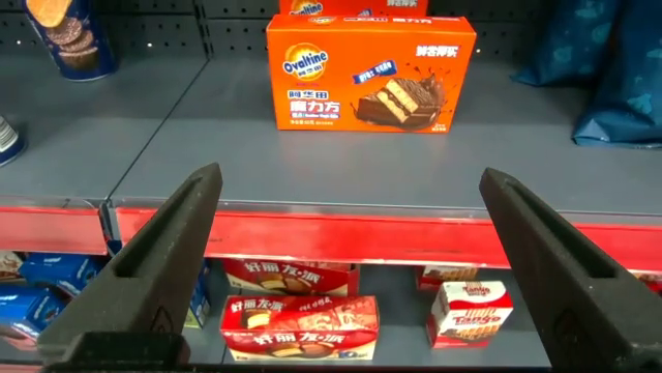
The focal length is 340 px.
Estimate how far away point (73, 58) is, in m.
0.412
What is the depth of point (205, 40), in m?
0.470
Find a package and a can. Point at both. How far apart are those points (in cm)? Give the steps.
Package: at (368, 72), depth ≈ 31.5 cm
Can: at (63, 20), depth ≈ 38.9 cm
Gap in the image plane ≈ 35.6 cm
Depth gap = 38.9 − 31.5 = 7.4 cm
Distance = √(gap in the image plane² + depth gap²) = √(35.6² + 7.4²) = 36.4 cm
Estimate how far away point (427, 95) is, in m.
0.327
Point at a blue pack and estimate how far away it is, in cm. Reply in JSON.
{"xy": [619, 122], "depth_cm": 32.4}
